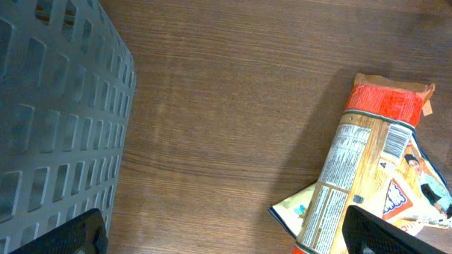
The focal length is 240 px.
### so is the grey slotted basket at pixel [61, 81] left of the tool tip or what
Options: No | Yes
Yes

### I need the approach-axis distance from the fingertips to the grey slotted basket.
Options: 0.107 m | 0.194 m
0.107 m

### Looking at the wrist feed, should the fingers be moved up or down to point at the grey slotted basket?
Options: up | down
up

